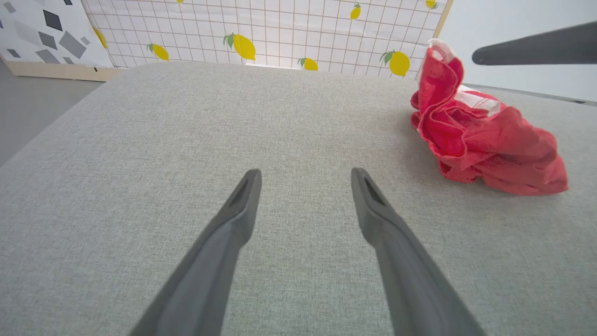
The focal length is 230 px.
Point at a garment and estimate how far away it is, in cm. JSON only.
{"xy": [488, 146], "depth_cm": 18.6}
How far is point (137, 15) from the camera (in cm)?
80.4
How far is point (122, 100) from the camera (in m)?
0.306
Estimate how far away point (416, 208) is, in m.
0.201
